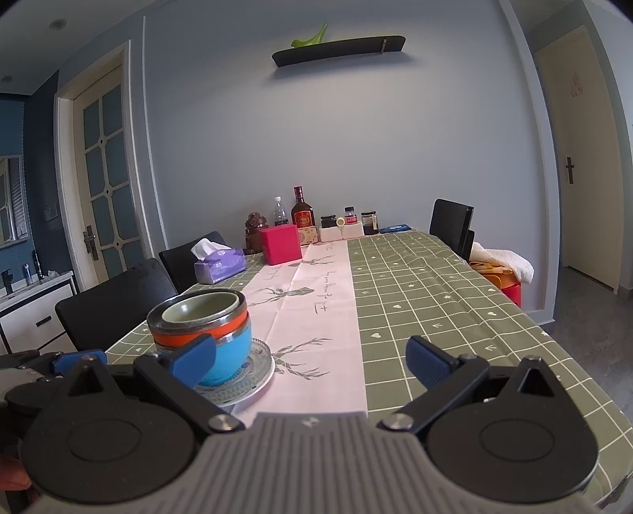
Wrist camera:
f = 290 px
Estimate, in the real 3D scene, the distance from the point at [165, 210] to the point at [373, 96]. Report lengths in millimetres. Number only.
1199
If I'm looking through this camera, how far away is the point at [311, 294]? Report lengths in millimetres. Number only.
664
The point at [258, 227] is how far from the camera? Report lengths in millimetres. Number only.
1275
quick q: the point at [165, 210] under 880 millimetres from the cam? Reply YES or NO.
NO
How far is the point at [373, 96] from me, looking through this camera? Report lengths in millimetres. Number only.
1186
Any idea how far the point at [258, 227] is from the point at [427, 76]? Report lengths in millimetres. Number only.
1084
what is distance of the point at [427, 76] to the camera
Report lengths in millimetres. Number only.
1122
